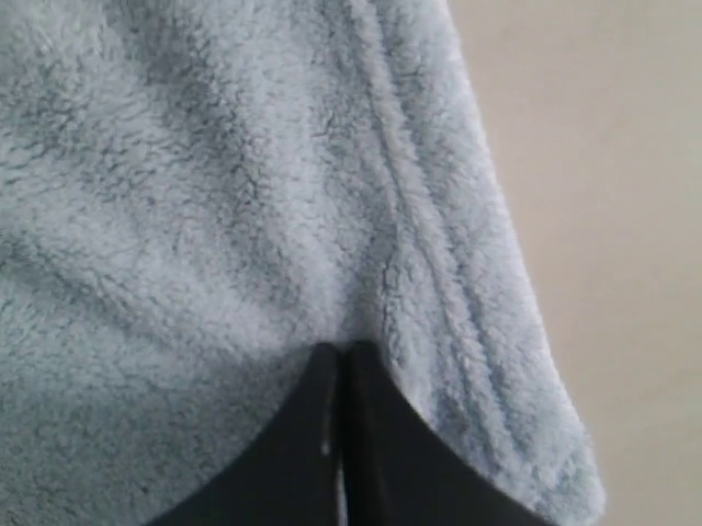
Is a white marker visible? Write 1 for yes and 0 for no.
0

Camera-to-hem @ (x=446, y=241) range? Tell me briefly. (Use none if it's out of view.)
About 11.3 centimetres from the camera.

What distance separates the point at (x=348, y=162) from the camera? Tell me briefly.
Looks like 11.0 centimetres.

The point at (x=86, y=232): more than 20 centimetres from the lens or not? Write 1 for yes and 0 for no.
0

Give the depth of the towel @ (x=219, y=187) relative to the camera. Tell me briefly. (Use none if it's out of view.)
Approximately 10.6 centimetres.

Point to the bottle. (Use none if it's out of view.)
none

